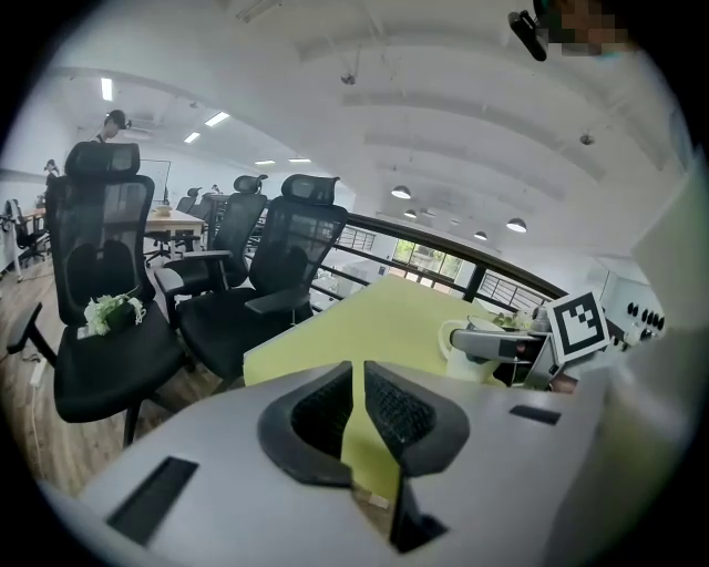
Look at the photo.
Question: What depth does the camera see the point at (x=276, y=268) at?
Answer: around 0.81 m

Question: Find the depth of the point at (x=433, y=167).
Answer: around 3.94 m

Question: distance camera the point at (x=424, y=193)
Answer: around 5.29 m

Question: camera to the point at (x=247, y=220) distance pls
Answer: around 0.96 m

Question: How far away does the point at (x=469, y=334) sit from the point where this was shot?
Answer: around 0.17 m

